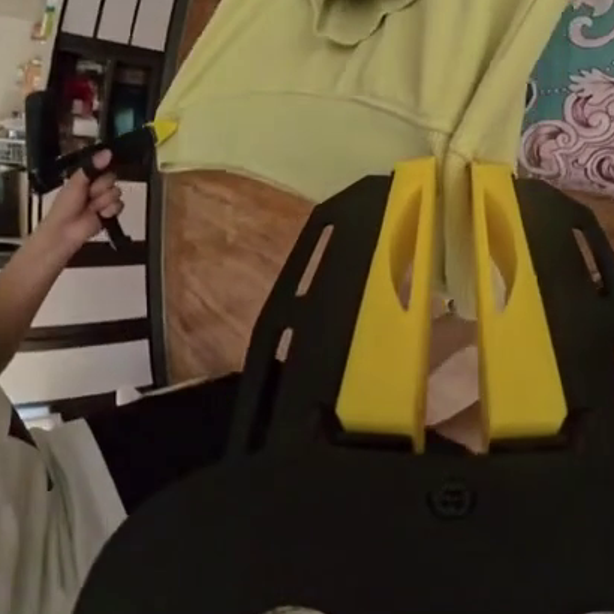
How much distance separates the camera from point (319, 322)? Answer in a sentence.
It's roughly 8 cm from the lens.

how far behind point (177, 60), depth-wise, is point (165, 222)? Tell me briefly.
by 36 cm

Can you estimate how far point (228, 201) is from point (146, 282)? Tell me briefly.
Somewhere around 117 cm.

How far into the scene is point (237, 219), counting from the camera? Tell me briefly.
Approximately 176 cm.

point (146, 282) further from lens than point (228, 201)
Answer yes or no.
Yes.

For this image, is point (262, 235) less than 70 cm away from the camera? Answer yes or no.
No.

